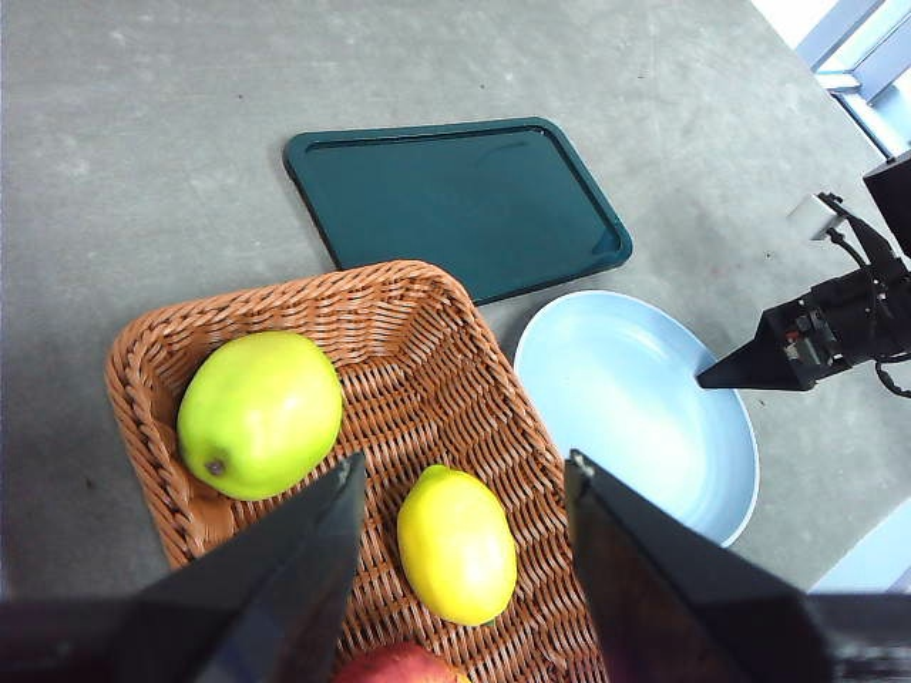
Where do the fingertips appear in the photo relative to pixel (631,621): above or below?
above
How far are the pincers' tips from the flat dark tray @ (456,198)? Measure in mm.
409mm
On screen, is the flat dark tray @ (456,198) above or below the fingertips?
above
